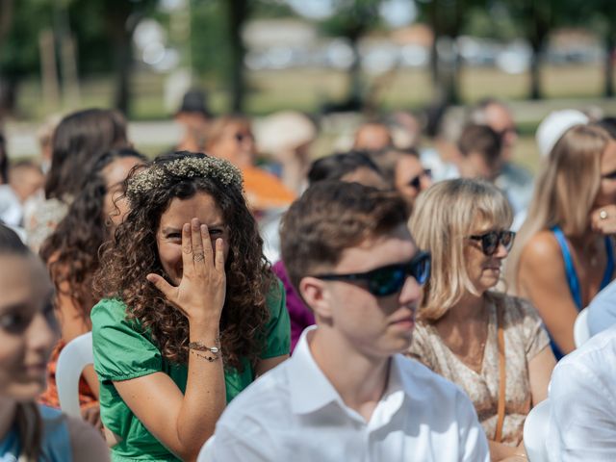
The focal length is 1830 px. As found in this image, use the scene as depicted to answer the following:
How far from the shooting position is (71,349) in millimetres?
6511

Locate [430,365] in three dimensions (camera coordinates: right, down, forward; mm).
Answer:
(449, 491, 6679)

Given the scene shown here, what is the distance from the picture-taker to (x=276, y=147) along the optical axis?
17725 mm

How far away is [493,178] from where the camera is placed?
553 inches

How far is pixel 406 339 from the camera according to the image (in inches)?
168

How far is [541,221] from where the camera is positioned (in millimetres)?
8849

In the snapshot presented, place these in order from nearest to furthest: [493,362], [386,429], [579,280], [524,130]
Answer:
[386,429]
[493,362]
[579,280]
[524,130]

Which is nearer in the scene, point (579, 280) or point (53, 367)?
point (53, 367)

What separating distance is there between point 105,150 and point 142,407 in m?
3.90

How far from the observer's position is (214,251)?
5.58 meters

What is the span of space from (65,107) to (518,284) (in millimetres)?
69886

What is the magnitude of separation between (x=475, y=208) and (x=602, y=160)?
2.05m

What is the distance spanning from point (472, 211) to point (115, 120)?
3.88 metres

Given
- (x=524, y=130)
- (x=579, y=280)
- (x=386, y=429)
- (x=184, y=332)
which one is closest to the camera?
(x=386, y=429)

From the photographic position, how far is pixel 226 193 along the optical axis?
5.76m

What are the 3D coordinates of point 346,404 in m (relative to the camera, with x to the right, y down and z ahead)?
(0.09, 0.42, 4.39)

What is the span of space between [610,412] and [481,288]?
1.77 meters

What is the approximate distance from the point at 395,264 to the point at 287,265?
0.35m

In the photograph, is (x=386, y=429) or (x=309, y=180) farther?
(x=309, y=180)

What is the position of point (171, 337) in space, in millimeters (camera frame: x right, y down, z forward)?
(-420, 328, 5628)

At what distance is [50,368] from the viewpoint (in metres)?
7.40

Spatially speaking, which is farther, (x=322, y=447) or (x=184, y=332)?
(x=184, y=332)

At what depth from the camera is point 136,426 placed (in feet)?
18.5
